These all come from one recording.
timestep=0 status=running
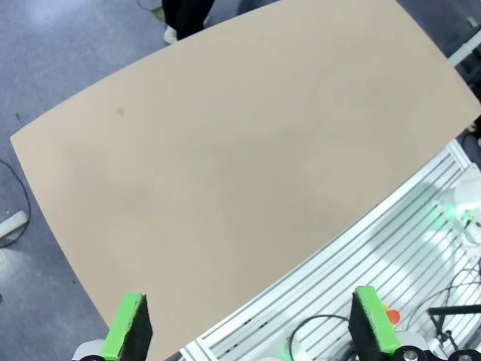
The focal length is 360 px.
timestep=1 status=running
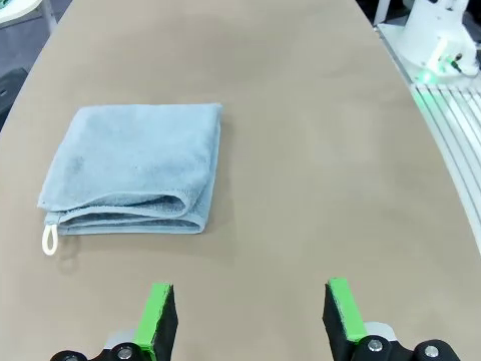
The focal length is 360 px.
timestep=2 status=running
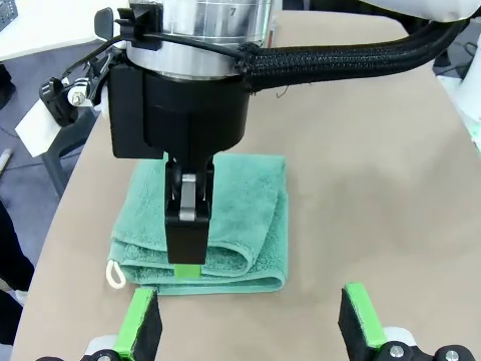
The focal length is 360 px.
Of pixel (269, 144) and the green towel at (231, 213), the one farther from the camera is pixel (269, 144).
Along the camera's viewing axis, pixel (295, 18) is 77 cm out.
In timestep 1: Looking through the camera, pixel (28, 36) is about 230 cm away.
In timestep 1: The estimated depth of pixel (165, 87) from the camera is 48 cm.
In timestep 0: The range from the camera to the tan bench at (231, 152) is 79 cm.
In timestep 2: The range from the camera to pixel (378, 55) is 17 cm.
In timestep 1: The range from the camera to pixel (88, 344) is 29 cm.
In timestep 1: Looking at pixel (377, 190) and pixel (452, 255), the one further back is pixel (377, 190).
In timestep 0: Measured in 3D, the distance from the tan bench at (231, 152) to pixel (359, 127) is 33 cm.
